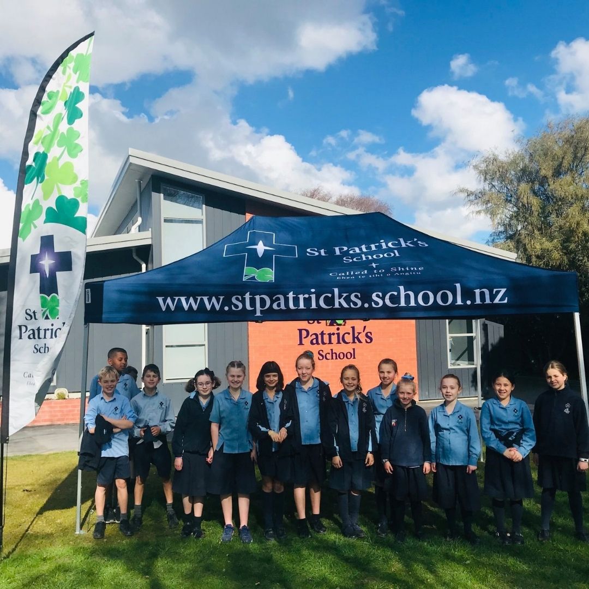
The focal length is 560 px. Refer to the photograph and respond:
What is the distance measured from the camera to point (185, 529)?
5305mm

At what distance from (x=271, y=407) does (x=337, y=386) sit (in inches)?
316

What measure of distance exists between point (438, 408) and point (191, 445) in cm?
236

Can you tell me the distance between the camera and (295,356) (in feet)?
42.7

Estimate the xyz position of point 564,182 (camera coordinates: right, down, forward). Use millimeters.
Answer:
(11013, -4577, 22734)

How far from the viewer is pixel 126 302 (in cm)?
523

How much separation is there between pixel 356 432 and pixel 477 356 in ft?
15.0

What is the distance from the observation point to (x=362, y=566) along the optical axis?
457 centimetres

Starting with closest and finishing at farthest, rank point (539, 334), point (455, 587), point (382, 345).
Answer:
point (455, 587) < point (382, 345) < point (539, 334)

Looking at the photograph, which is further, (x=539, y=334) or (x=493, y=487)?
(x=539, y=334)

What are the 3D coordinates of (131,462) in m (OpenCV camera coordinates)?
(-1.68, 1.73, 5.74)

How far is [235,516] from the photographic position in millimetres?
5980

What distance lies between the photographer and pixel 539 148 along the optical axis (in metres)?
24.6

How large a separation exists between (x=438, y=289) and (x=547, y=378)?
1284 millimetres

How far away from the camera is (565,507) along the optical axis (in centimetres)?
608

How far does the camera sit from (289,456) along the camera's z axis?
5.17 m

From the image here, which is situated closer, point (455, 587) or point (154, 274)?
point (455, 587)

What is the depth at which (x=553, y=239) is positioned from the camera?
72.0ft

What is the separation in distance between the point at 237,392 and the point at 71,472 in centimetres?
413

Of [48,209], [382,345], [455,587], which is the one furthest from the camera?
[382,345]

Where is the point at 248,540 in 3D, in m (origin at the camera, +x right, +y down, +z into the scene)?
(-0.42, 2.25, 5.10)

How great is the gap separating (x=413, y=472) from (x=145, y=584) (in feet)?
8.03
